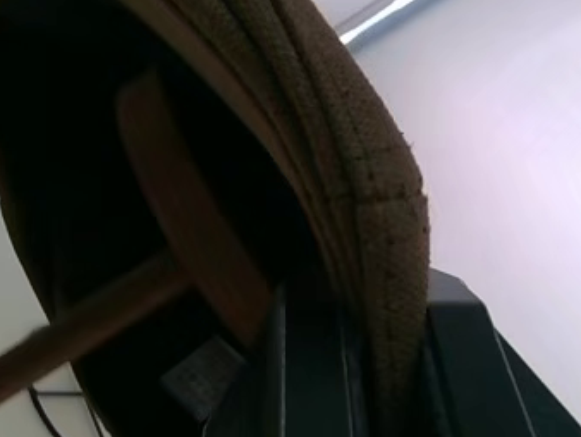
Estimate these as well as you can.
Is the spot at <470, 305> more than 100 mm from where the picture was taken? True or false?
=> false
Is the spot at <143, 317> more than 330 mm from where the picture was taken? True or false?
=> false
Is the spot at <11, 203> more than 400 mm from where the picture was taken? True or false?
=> false
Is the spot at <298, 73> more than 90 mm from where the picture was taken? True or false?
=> false
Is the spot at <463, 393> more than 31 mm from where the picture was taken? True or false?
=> true
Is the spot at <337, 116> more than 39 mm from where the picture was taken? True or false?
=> true
